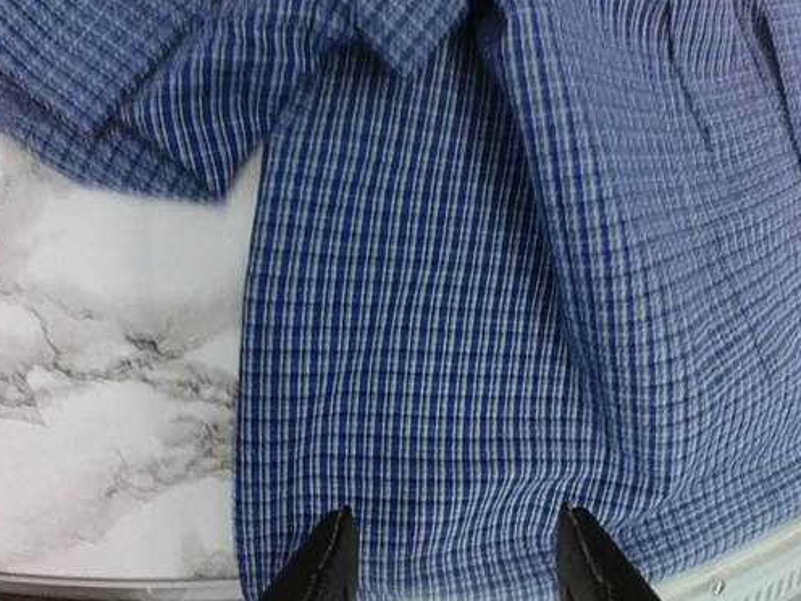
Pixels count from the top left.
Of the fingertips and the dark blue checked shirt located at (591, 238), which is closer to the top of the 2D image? The dark blue checked shirt located at (591, 238).
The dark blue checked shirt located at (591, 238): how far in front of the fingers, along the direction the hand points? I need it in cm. 11.0 cm.
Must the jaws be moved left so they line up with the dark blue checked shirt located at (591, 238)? No.
